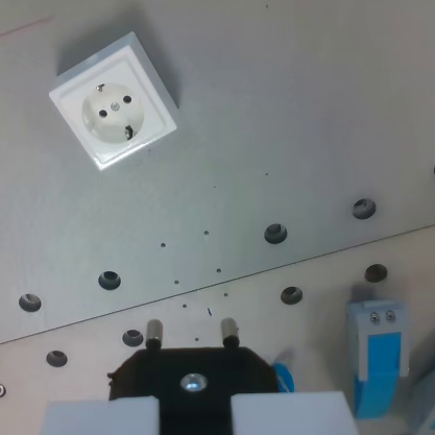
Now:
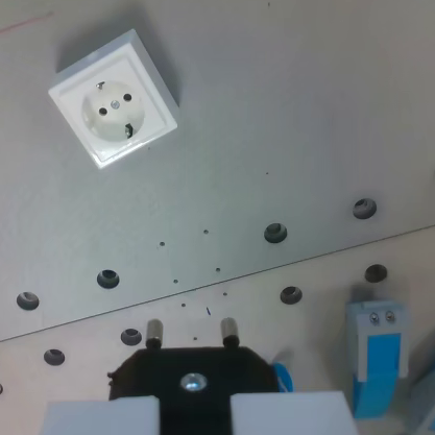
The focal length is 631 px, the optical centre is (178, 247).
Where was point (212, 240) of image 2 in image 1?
[212, 241]
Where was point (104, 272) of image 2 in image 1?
[106, 274]
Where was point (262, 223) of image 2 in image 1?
[262, 224]
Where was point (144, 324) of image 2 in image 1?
[145, 325]
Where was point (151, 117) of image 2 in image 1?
[151, 119]
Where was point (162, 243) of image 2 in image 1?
[163, 244]
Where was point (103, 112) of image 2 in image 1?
[103, 114]
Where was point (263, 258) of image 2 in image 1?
[263, 258]
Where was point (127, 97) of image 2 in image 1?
[127, 99]
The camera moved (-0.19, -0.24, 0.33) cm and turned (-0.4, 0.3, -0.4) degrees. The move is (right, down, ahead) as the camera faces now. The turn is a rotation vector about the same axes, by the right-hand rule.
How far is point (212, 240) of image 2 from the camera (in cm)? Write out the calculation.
Same point in image 1: (212, 241)
Lens distortion: small
Without the rotation = (212, 241) rotated by (0.4, -0.3, 0.4) degrees = (209, 237)
Shift in x = 209 - 212 = -3 px, too small to triangulate
Depth by eye ≈ 49.9 cm
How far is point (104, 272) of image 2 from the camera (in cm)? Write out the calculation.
Same point in image 1: (106, 274)
Lens distortion: small
Without the rotation = (106, 274) rotated by (0.4, -0.3, 0.4) degrees = (102, 269)
Shift in y = 269 - 272 = -3 px, too small to triangulate
Depth by eye ≈ 51.0 cm
